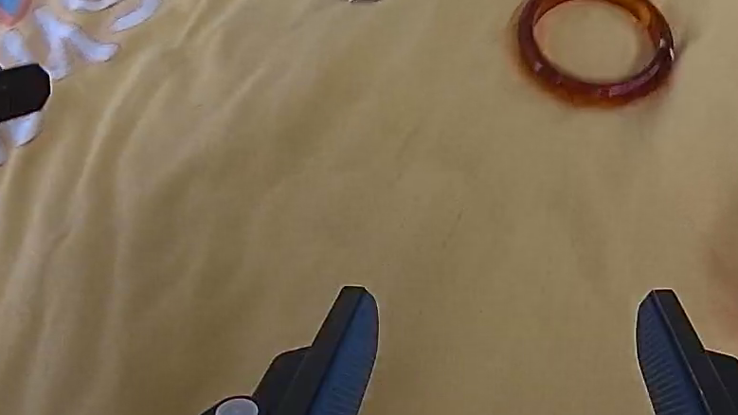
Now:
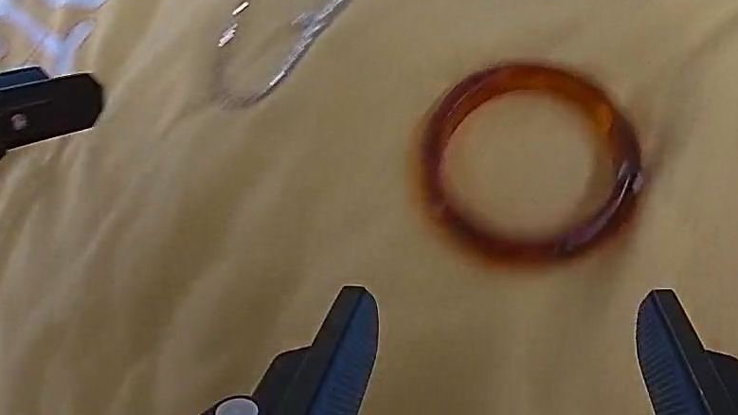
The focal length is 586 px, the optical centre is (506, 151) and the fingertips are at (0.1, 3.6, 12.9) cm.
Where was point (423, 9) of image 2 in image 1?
out of view
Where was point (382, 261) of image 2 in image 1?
[491, 100]
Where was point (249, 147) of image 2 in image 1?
[378, 28]
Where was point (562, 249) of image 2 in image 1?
[619, 93]
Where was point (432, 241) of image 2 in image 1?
[527, 84]
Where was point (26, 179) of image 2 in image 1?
[155, 61]
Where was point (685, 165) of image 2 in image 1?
[702, 49]
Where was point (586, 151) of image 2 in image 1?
[633, 35]
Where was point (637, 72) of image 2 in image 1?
out of view
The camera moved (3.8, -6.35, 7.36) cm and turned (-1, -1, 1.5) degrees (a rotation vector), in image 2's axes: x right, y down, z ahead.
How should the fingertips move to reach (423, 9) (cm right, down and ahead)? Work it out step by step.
Match in image 1: out of view, so can't triangulate
Estimated depth ≈ 23.5 cm
Right of the camera ≈ -3.4 cm
Down from the camera ≈ -5.9 cm
From the fingertips = (right, down, depth) - fingertips = (-3.4, -5.9, 23.5) - (0.1, 3.6, 12.9) = (-3.5, -9.5, 10.6) cm
If I closed now, would that point be between the fingertips? no
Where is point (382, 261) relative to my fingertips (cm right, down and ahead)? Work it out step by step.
Match in image 1: (491, 100)
Lens distortion: small
With the camera's turn undone = (491, 100) rotated by (1, 1, -1.5) degrees = (500, 90)
Shift in y = 90 - 261 = -171 px
Pixels from centre = 90 - 151 = -61 px
Depth = (focal length · move down - pixels from centre · move ahead) / shift = (586 · (-6.35) - (-61) · 7.36) / (-171) = (-3721.1 - (-448.96)) / (-171) = -3272.14 / (-171) = 19.1 cm
Right of the camera ≈ -4.2 cm
Down from the camera ≈ 3.7 cm
From the fingertips = (right, down, depth) - fingertips = (-4.2, 3.7, 19.1) - (0.1, 3.6, 12.9) = (-4.3, 0.1, 6.2) cm
If I closed now, would that point be between the fingertips? no
